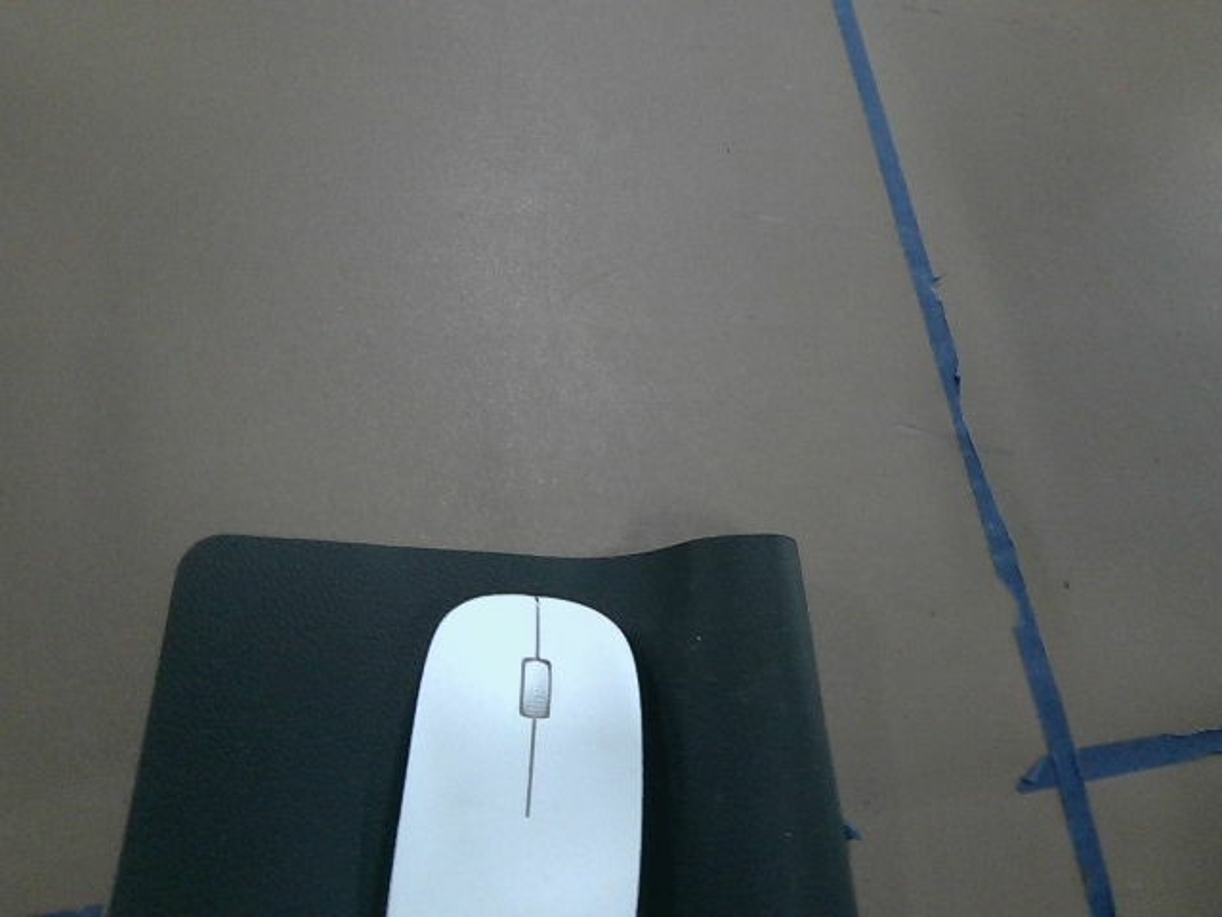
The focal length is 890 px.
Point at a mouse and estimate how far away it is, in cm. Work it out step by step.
Pixel: (520, 812)
Edge pixels: (410, 754), (641, 760)
Apparent size = √((641 - 410)² + (760 - 754)²) = 231 px
Physical size ≈ 5.7 cm
Depth = focal length · physical size / apparent size = 890 · 5.7 / 231 = 22.0 cm
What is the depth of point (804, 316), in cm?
32.3
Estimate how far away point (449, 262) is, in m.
0.295
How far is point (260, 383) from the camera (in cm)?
26.3
